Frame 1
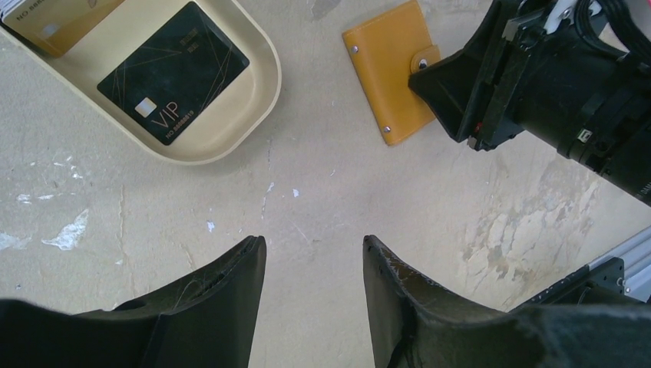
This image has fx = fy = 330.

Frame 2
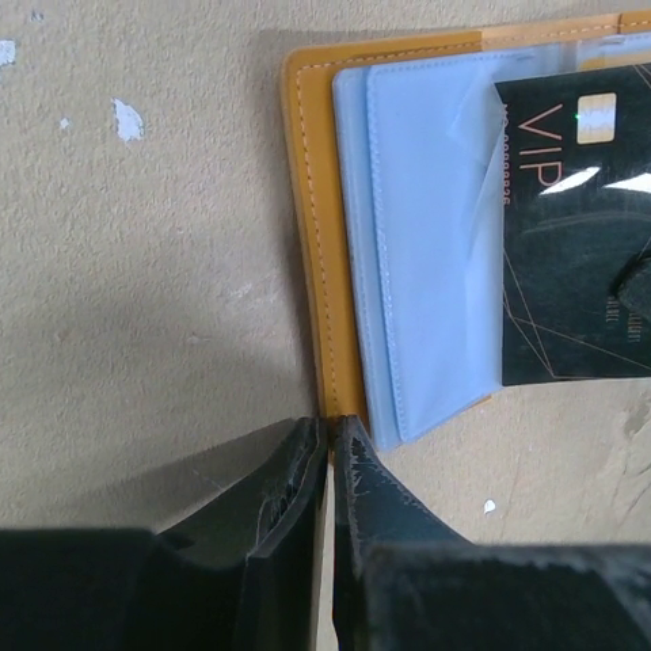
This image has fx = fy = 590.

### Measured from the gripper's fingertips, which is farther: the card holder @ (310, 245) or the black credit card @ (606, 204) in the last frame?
The black credit card

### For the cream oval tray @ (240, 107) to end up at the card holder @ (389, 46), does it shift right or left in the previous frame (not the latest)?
Right

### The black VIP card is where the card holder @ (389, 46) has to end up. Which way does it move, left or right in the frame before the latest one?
Left

